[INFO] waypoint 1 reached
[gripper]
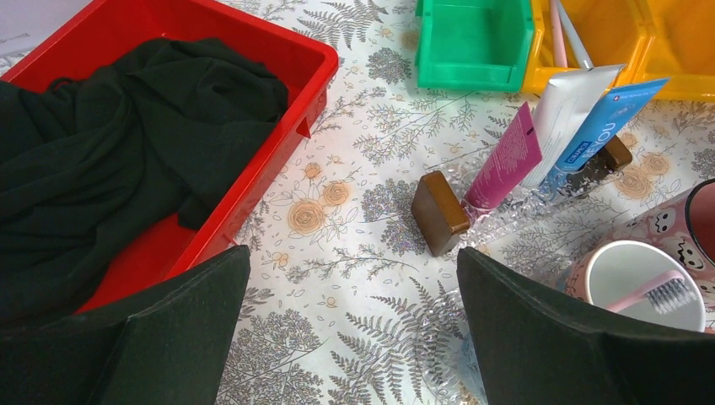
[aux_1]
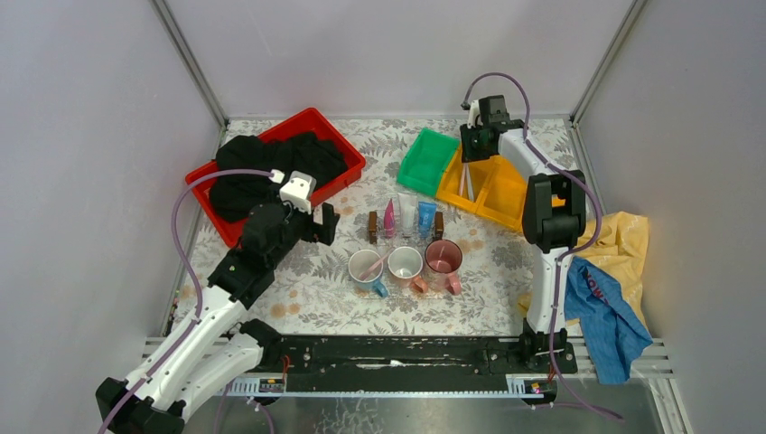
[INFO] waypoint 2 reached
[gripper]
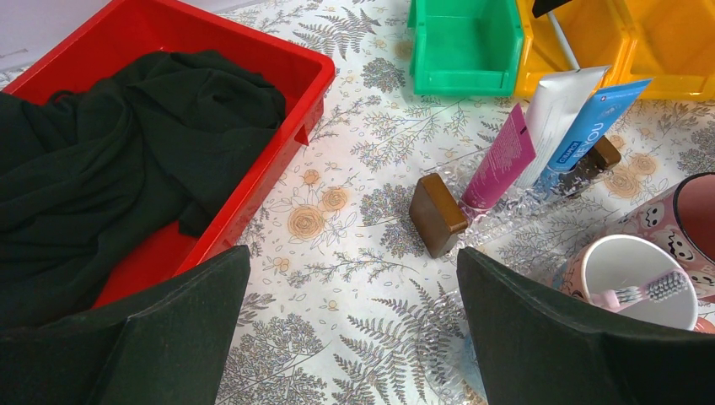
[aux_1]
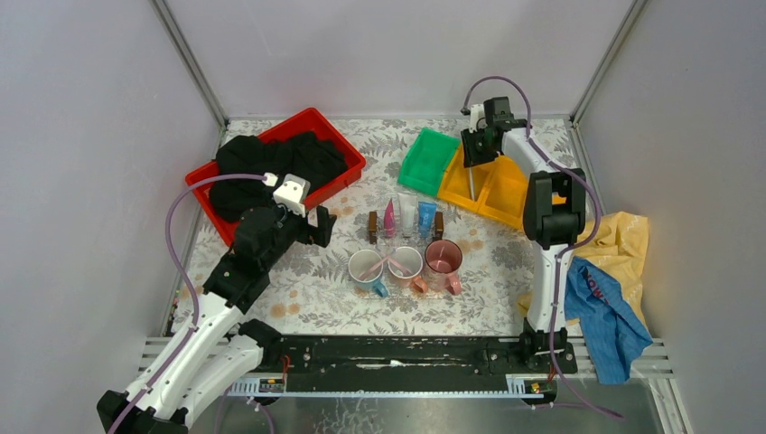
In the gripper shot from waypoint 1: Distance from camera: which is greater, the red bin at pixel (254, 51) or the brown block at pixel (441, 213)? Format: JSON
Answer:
{"answer": "red bin"}
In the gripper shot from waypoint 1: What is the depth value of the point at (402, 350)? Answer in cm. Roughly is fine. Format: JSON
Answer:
{"answer_cm": 33}
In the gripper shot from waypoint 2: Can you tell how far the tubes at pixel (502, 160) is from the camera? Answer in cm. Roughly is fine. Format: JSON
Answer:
{"answer_cm": 28}
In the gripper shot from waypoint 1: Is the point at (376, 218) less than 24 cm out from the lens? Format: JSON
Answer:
{"answer": false}
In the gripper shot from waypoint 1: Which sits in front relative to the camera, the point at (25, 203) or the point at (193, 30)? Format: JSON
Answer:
{"answer": "point at (25, 203)"}
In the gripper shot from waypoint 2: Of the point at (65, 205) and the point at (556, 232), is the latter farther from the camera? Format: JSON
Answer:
{"answer": true}
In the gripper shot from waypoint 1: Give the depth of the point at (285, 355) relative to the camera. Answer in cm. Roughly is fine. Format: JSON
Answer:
{"answer_cm": 33}
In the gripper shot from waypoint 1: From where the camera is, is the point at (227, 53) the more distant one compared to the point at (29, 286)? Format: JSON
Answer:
{"answer": true}
